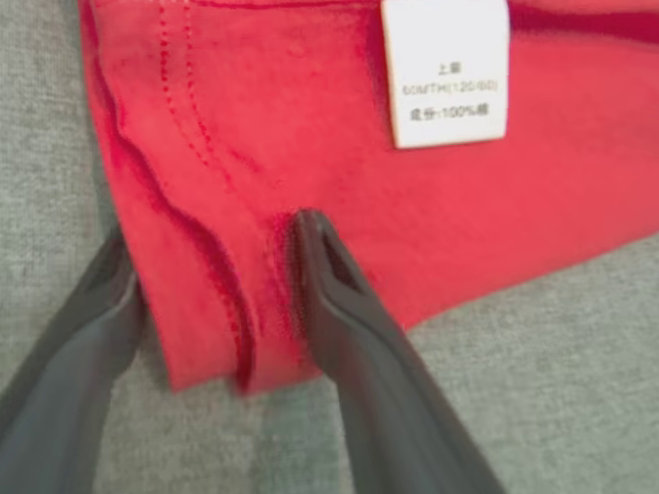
Input: Out of the point at (293,215) and the point at (30,166), which is closer in? Use a full sentence.
Output: Comparing how far the point at (293,215) and the point at (30,166) are from the camera, the nearer is the point at (30,166).
Input: Could you work out the distance between the point at (643,475) and the point at (145,476) in meters? Use a full sentence.
Output: The direct distance between the point at (643,475) and the point at (145,476) works out to 0.117 m.
Input: Can you tell how far the point at (303,372) is from the camera in meters? Use a full sentence.
Output: The z-distance from the camera to the point at (303,372) is 0.096 m.
Input: how far away is the point at (510,391) from the point at (303,372)
(in meters) Use a full sentence.
Output: distance from the point at (303,372) to the point at (510,391) is roughly 0.049 m
